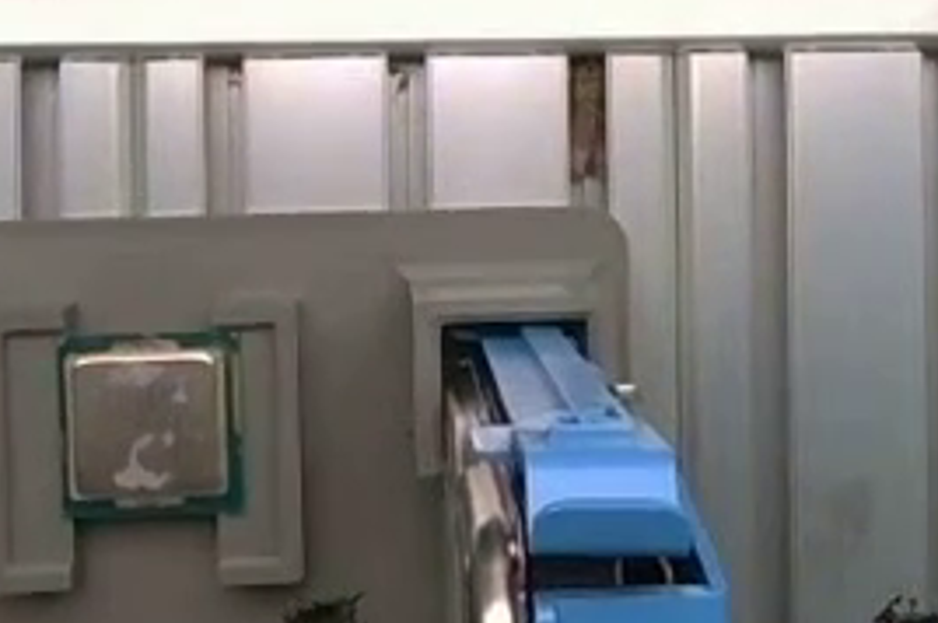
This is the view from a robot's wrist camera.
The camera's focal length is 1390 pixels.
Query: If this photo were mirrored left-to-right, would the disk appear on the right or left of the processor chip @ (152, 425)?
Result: left
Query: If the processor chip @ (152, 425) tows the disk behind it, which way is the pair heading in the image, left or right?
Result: left
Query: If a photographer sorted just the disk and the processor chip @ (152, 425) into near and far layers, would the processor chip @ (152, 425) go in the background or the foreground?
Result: the background
